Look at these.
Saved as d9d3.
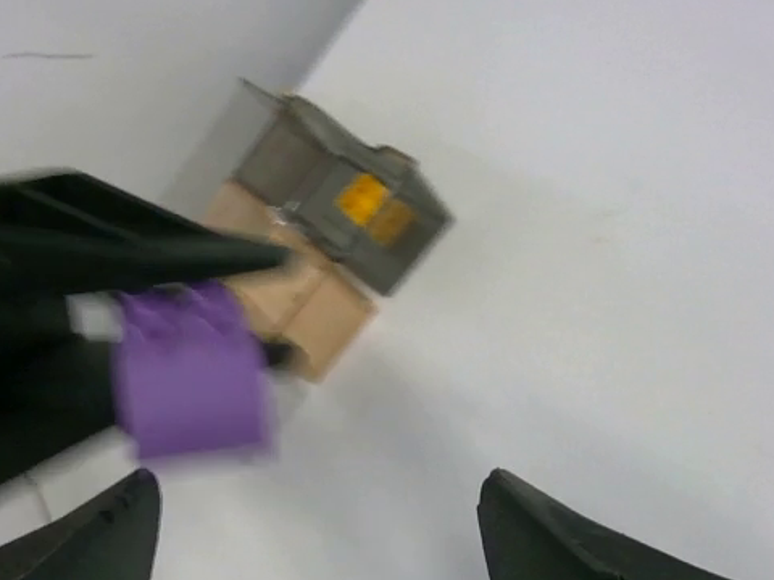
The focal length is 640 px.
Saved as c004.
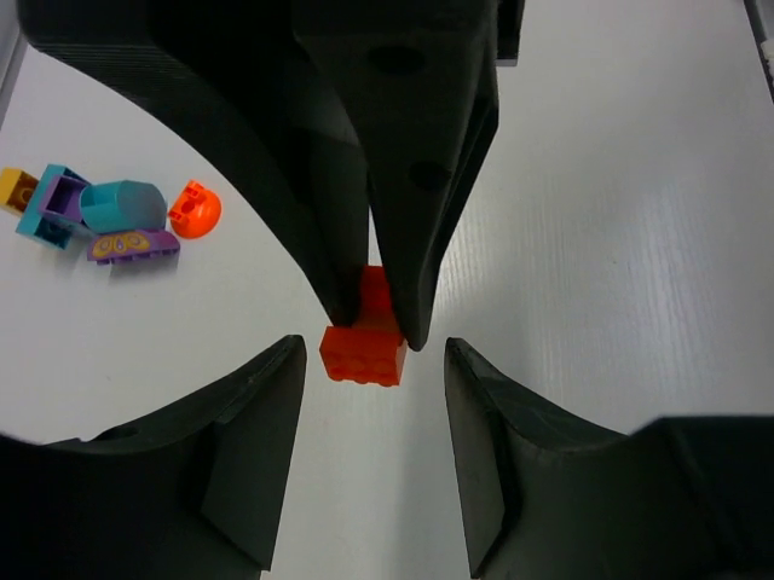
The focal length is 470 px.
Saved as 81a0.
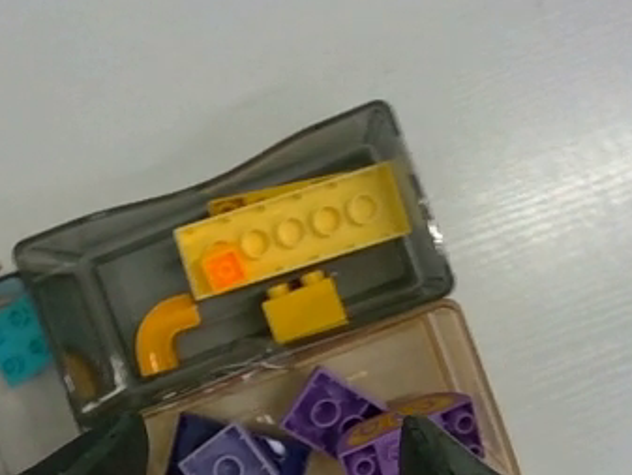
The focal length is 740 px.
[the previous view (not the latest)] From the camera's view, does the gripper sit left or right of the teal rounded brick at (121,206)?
right

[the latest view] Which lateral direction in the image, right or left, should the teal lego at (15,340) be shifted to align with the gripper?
right

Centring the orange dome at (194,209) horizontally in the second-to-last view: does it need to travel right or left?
right

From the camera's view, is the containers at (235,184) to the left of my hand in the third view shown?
yes

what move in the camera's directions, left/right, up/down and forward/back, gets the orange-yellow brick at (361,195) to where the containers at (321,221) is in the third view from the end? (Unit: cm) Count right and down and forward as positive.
(-3.0, +0.6, +5.0)

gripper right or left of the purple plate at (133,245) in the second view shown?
right

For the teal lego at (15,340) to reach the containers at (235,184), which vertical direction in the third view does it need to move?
up

